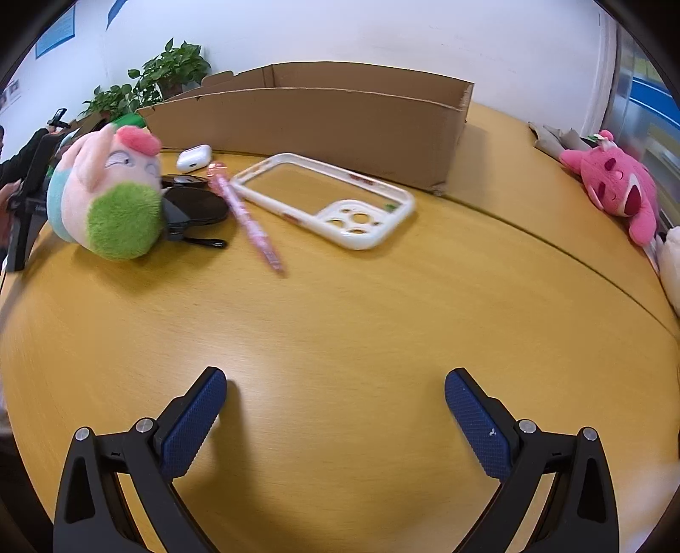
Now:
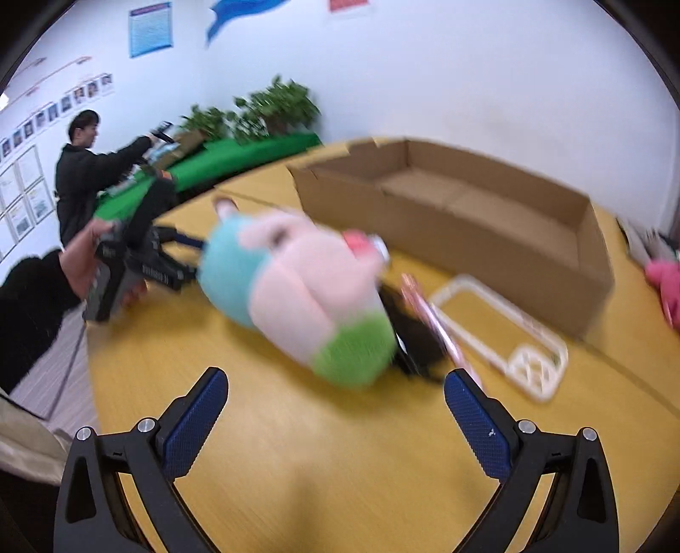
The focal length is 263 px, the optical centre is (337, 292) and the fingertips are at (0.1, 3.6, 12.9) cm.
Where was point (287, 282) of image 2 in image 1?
[71, 181]
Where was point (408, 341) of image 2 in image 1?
[189, 213]
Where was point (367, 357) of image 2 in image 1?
[122, 222]
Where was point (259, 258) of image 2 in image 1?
[63, 174]
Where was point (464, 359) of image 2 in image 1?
[254, 220]
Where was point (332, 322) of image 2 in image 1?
[91, 197]
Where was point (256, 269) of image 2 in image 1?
[61, 183]
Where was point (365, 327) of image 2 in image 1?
[112, 192]
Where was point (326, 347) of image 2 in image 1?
[87, 220]
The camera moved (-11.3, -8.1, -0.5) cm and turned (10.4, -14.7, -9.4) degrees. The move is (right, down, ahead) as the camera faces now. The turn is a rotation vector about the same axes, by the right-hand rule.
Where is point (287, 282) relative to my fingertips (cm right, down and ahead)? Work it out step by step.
Match in image 1: (71, 181)
Lens distortion: too large to triangulate
Estimated depth ≈ 15.8 cm
Right of the camera = (x - centre x) * depth / focal length = (287 - 337) * 15.8 / 263 = -3.0 cm
Down from the camera = (y - centre y) * depth / focal length = (282 - 292) * 15.8 / 263 = -0.6 cm
From the fingertips = (right, down, depth) - fingertips = (-3.0, -0.6, 15.8) - (0.1, 3.6, 12.9) = (-3.1, -4.2, 2.9) cm
Between the fingers? no
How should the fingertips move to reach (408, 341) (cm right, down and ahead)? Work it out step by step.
Match in image 1: (189, 213)
Lens distortion: too large to triangulate
Estimated depth ≈ 20.6 cm
Right of the camera ≈ 5.8 cm
Down from the camera ≈ 4.0 cm
From the fingertips = (right, down, depth) - fingertips = (5.8, 4.0, 20.6) - (0.1, 3.6, 12.9) = (5.7, 0.4, 7.7) cm
Between the fingers? no
